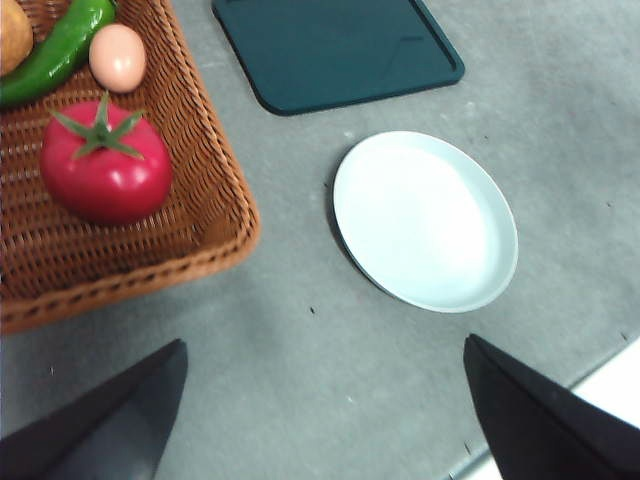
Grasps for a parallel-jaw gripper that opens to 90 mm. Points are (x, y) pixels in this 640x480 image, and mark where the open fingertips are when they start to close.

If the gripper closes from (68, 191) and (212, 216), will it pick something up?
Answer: No

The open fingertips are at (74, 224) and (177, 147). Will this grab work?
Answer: Yes

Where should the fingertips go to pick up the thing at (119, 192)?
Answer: [[29, 172], [177, 162]]

